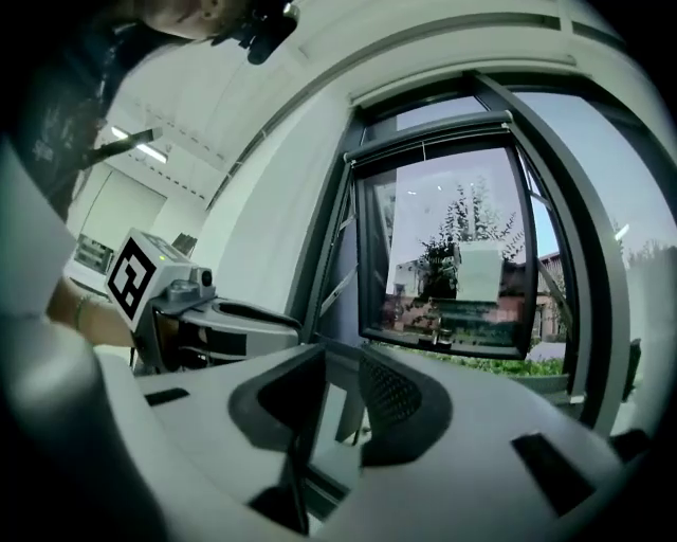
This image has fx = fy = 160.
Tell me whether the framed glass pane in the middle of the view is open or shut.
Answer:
The window pane is tilted open.
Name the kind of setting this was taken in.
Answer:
Indoors, in a room with white walls
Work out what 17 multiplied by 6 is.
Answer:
17 multiplied by 6 is 102.
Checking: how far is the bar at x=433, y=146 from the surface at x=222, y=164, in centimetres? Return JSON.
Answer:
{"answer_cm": 296.7}
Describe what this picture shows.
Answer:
A fisheye view over a gripper's jaws shows a dark-framed window with greenery outside, and another device with a black-and-white square marker on the left.
